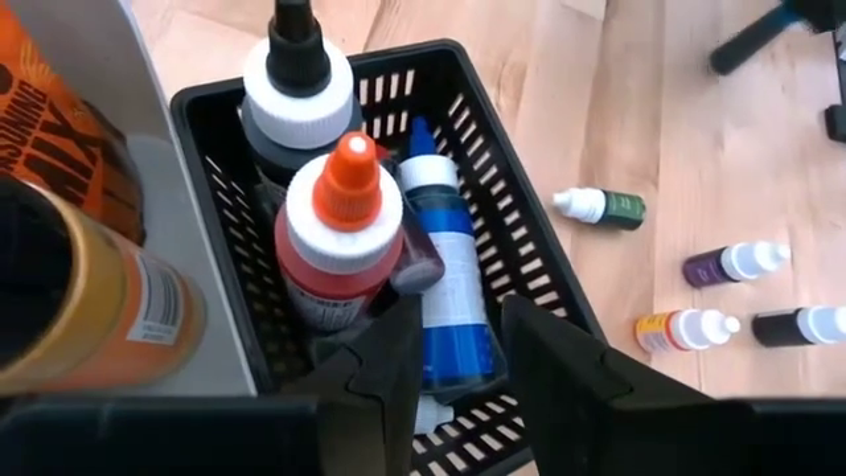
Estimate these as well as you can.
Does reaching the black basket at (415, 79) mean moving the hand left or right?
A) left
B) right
A)
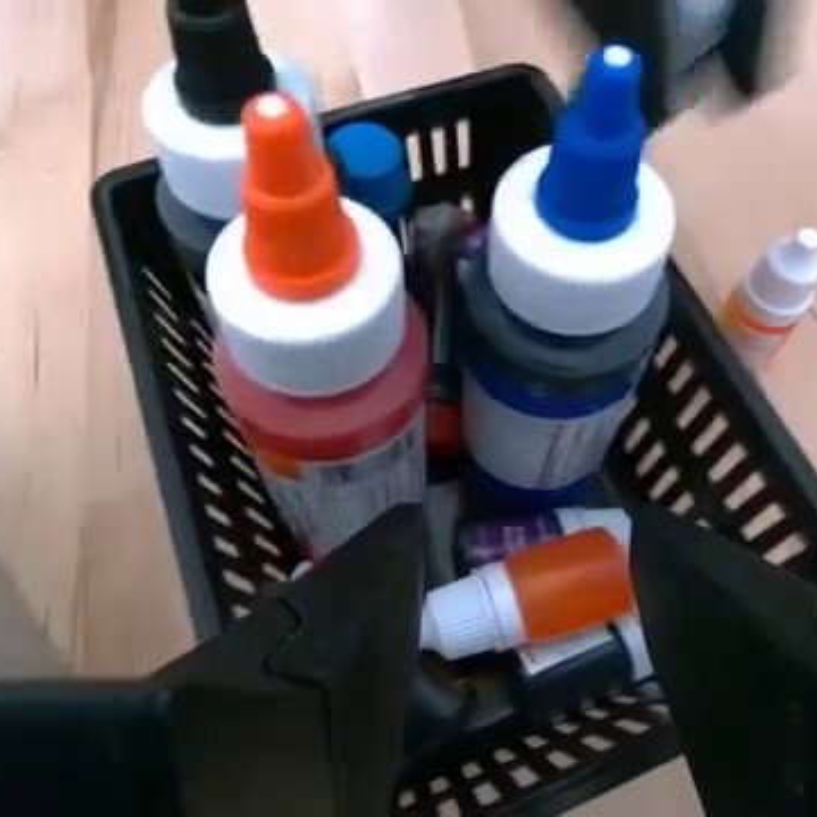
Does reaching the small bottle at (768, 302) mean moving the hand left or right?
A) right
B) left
A)
